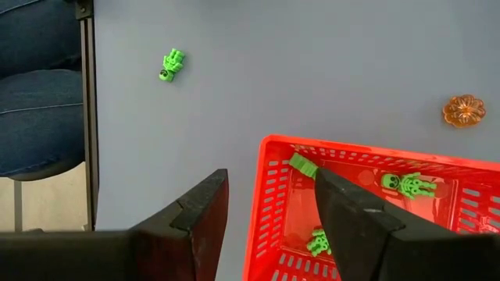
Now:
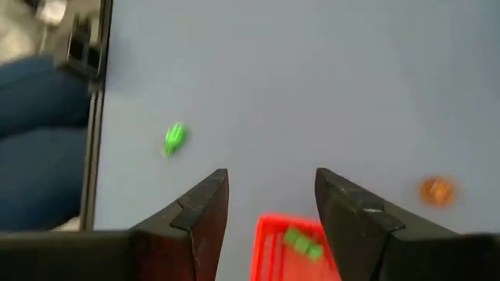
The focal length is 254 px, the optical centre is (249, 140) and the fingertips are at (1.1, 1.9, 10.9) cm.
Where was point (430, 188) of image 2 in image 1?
[454, 109]
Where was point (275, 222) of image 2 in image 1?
[280, 141]
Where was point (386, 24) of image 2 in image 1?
out of view
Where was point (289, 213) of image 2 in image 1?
[296, 135]
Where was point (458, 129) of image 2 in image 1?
out of view
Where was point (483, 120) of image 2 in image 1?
out of view
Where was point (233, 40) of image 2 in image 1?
out of view
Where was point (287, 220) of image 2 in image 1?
[293, 141]
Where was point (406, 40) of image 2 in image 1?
out of view
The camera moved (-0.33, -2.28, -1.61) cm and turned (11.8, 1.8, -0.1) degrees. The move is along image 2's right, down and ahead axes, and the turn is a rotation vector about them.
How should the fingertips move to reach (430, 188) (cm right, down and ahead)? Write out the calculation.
Match in image 1: (454, 109)
Lens distortion: small
Corrected for the turn = (454, 109) rotated by (-11.8, -1.8, 0.1) degrees = (440, 162)
Parallax in y = 162 - 188 = -26 px
Pixels from centre = 162 - 140 = 22 px
Depth = (focal length * move down - pixels from centre * move ahead) / parallax = (254 * (-2.28) - 22 * (-1.61)) / (-26) = (-579.12 - (-35.42)) / (-26) = -543.7 / (-26) = 20.9 cm
Right of the camera ≈ 15.1 cm
Down from the camera ≈ 4.0 cm
From the fingertips = (right, down, depth) - fingertips = (15.1, 4.0, 20.9) - (1.1, 1.9, 10.9) = (14.0, 2.1, 10.0) cm
Would closing now pinch that exact spot? no
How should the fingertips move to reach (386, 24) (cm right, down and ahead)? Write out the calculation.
Match in image 1: out of view, so can't triangulate
Depth ≈ 24.6 cm
Right of the camera ≈ 13.5 cm
Down from the camera ≈ -11.3 cm
From the fingertips = (right, down, depth) - fingertips = (13.5, -11.3, 24.6) - (1.1, 1.9, 10.9) = (12.4, -13.2, 13.7) cm
Would closing now pinch that exact spot? no
